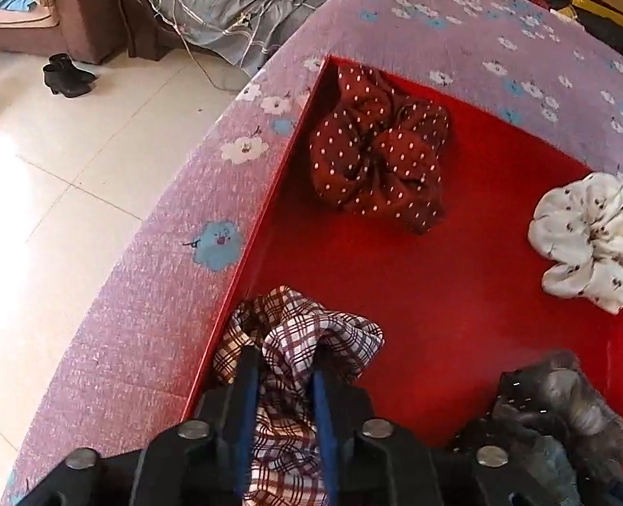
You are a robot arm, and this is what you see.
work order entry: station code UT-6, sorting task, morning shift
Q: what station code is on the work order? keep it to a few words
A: station code UT-6
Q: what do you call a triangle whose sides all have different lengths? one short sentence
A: it's called a scalene triangle.
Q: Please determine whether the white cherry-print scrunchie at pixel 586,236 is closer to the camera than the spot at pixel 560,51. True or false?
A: True
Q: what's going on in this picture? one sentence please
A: a gripper is over a plaid scrunchie in a red tray that also holds a dark red dotted, a white patterned and a sheer black scrunchie, all on a purple floral cloth.
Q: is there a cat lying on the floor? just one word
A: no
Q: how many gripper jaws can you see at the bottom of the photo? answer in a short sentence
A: there are two gripper jaws.
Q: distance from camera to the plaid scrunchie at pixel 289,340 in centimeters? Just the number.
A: 11.1
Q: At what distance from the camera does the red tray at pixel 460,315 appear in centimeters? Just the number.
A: 17.4
